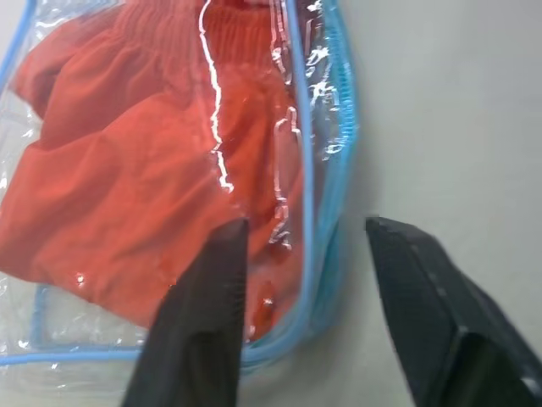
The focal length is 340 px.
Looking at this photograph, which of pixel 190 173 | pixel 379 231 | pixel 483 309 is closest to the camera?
pixel 483 309

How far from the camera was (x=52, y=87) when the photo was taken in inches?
7.48

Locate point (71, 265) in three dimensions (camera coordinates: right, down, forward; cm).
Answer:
(-10.2, 3.1, 16.8)

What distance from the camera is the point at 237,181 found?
14.4 cm

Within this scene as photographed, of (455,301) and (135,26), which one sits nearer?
(455,301)

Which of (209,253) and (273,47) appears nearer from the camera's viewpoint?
(209,253)

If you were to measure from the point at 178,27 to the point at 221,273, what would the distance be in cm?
15.1

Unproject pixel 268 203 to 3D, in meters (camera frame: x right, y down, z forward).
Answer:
(-0.001, -0.001, 0.140)

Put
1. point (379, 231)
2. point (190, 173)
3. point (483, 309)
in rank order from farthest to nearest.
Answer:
point (190, 173)
point (379, 231)
point (483, 309)

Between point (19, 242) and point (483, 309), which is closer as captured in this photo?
point (483, 309)

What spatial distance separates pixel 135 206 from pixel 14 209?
70 mm

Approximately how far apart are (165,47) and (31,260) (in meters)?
0.133

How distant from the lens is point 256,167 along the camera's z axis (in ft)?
0.472

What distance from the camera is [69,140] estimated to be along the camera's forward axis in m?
0.179

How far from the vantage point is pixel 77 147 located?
17.3 centimetres

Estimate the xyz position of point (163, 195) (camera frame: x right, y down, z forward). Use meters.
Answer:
(-0.051, -0.004, 0.157)

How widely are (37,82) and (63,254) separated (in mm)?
109

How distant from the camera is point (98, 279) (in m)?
0.161

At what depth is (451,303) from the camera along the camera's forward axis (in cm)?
6.2

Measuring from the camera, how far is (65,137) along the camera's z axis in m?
0.180

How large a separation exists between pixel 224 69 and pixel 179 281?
12.1 centimetres

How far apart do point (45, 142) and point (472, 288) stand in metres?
0.210

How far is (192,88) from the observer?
16.3 cm
